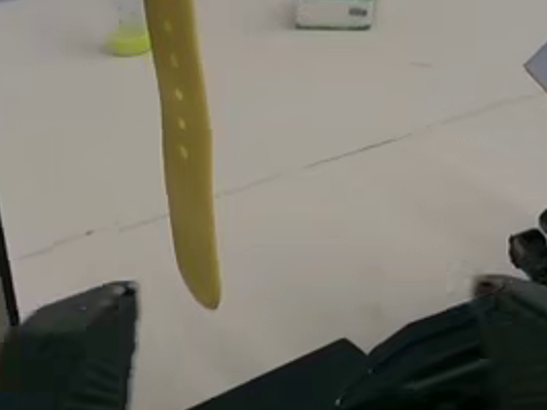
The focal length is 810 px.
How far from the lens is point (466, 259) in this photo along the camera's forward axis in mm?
325

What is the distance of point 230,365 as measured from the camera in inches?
10.73

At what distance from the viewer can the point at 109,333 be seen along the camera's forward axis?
0.286ft

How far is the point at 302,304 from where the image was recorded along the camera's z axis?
302 millimetres

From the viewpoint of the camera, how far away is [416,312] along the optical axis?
0.966ft

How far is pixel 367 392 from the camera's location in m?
0.243

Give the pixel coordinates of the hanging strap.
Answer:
[177, 105]

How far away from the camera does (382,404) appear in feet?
0.784
